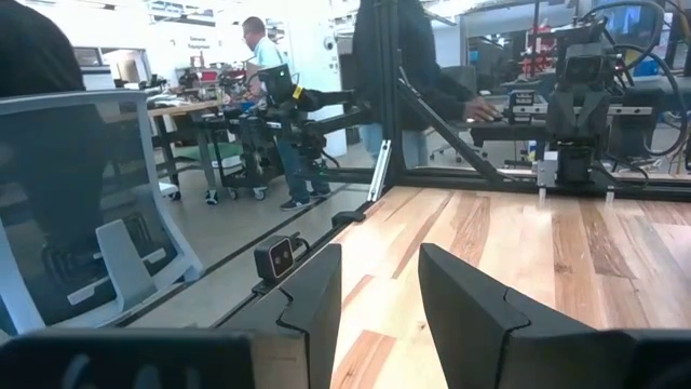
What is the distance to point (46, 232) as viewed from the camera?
90.9 cm

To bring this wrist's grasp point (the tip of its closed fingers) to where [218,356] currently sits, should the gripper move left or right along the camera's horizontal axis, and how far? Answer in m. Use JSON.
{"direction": "left", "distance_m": 0.024}

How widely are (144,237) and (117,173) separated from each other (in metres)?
0.22

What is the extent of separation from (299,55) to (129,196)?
2283 millimetres

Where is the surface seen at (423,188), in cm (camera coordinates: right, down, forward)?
(17.5, -1.9, 79.4)

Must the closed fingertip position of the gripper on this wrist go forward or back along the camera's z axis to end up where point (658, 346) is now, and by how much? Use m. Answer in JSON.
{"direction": "back", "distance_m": 0.074}

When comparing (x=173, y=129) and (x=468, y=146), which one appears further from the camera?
(x=173, y=129)

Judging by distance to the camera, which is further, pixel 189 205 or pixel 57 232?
pixel 189 205

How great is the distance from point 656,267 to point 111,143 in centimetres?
125.5

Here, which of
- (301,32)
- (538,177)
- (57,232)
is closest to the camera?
(538,177)

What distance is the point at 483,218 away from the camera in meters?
0.61

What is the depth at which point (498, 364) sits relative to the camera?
0.200 ft

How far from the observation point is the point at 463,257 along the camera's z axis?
19.35 inches

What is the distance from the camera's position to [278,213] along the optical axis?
10.593ft

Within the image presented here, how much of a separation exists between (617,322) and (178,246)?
1282 mm

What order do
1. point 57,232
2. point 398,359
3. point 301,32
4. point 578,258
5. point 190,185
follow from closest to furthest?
point 398,359
point 578,258
point 57,232
point 301,32
point 190,185

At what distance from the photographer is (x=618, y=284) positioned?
0.40 m

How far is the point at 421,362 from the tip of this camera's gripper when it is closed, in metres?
0.26

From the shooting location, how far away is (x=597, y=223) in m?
0.55

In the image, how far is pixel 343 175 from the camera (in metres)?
0.92

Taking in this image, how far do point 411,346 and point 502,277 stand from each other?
17.0cm

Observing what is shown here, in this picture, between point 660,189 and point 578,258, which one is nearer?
point 578,258

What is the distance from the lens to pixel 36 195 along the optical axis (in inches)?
34.38

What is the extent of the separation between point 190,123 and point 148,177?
105.82 inches

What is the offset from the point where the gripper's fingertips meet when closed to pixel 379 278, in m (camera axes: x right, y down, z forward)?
(0.033, 0.088, 0.350)

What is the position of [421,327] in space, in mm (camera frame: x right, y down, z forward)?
(78, 136, 363)

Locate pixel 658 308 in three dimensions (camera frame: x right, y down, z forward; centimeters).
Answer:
(32.1, 11.5, 35.8)
